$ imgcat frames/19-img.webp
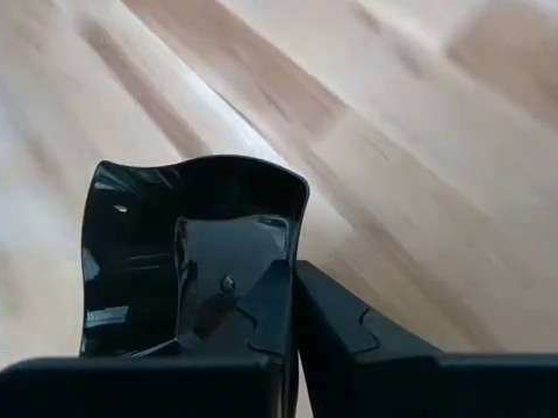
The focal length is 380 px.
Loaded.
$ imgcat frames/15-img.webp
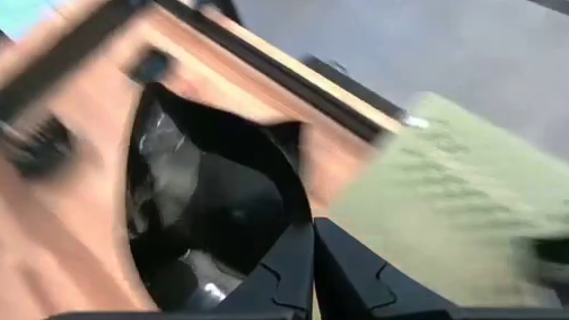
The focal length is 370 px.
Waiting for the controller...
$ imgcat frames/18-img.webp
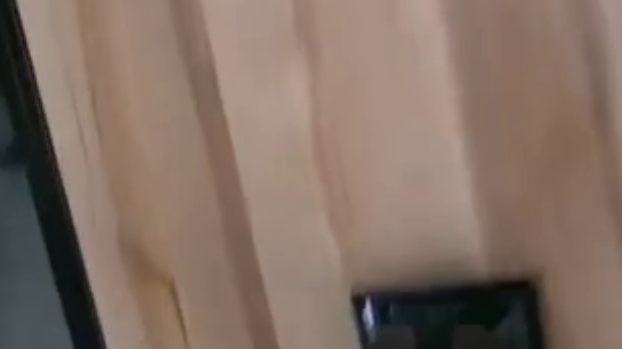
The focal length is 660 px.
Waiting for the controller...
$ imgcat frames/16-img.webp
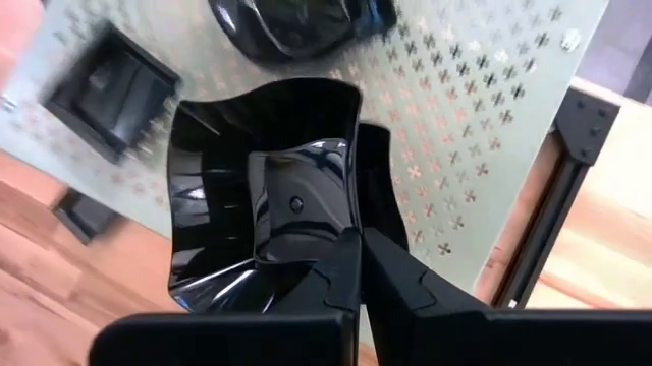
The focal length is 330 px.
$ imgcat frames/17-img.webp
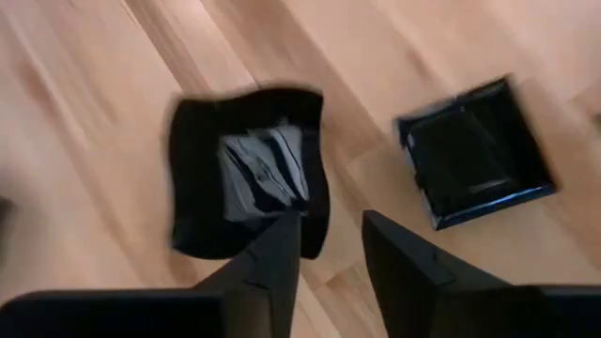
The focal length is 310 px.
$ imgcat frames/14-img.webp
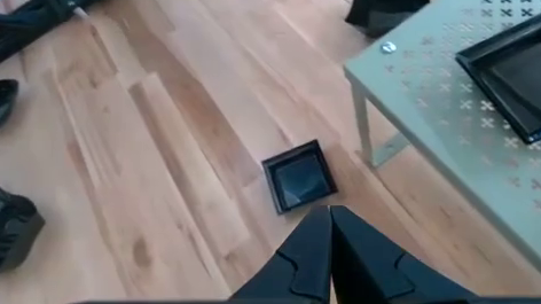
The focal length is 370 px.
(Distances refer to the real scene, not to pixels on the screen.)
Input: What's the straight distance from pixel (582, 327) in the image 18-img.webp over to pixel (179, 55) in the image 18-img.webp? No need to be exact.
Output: I'd say 170 mm.
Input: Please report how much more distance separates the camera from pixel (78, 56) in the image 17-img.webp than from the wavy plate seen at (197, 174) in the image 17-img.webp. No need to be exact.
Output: It's 55 mm farther away.
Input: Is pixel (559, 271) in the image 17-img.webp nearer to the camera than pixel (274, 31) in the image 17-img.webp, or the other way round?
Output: I'd say pixel (559, 271) in the image 17-img.webp.
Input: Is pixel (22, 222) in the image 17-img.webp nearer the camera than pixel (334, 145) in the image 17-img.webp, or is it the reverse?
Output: Pixel (334, 145) in the image 17-img.webp is nearer.
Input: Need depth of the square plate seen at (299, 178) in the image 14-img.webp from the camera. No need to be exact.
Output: I'd say 376 mm.
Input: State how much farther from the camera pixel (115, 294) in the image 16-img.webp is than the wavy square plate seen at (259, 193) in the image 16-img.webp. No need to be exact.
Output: Just about 217 mm.
